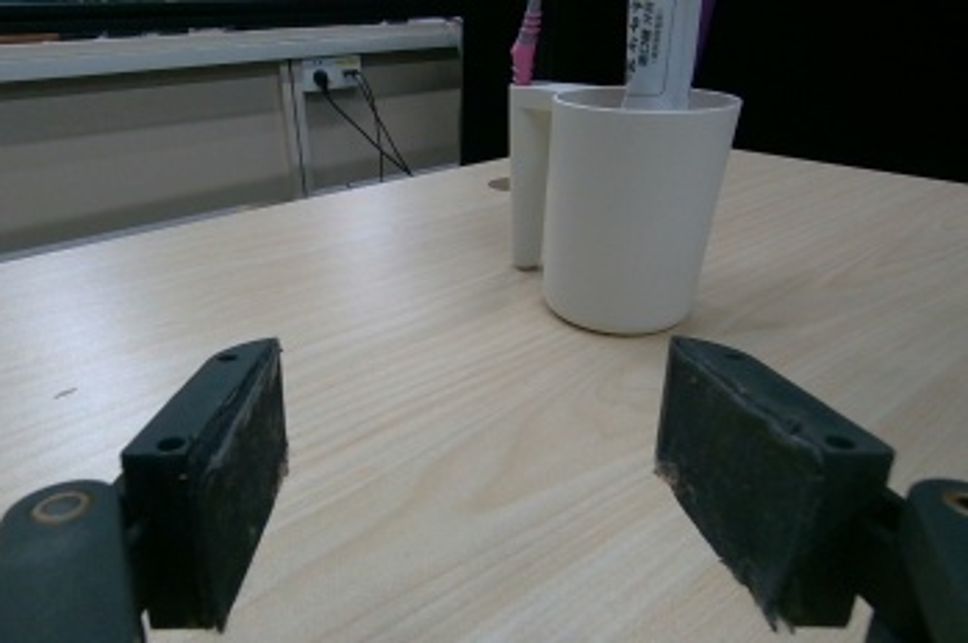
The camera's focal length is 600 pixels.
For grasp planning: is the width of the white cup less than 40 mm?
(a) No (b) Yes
(a) No
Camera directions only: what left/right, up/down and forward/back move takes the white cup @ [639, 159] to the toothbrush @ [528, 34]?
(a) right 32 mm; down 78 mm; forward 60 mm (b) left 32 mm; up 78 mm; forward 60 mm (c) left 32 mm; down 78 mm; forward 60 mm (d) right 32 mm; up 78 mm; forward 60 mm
(b) left 32 mm; up 78 mm; forward 60 mm
